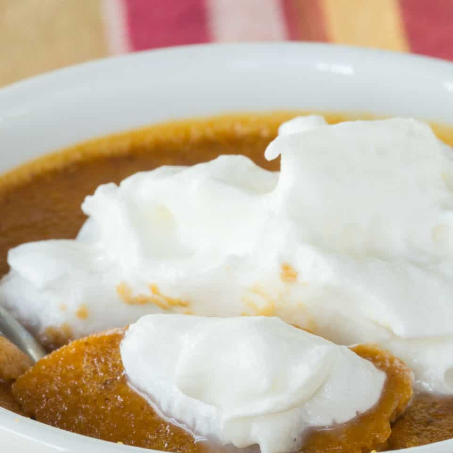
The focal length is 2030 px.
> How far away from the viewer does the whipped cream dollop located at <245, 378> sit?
25.1 cm
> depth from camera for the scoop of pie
25.5 cm
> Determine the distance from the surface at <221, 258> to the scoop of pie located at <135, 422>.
3.2 cm
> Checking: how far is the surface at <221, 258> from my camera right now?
27.5 cm
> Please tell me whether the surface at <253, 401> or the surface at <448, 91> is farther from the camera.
the surface at <448, 91>
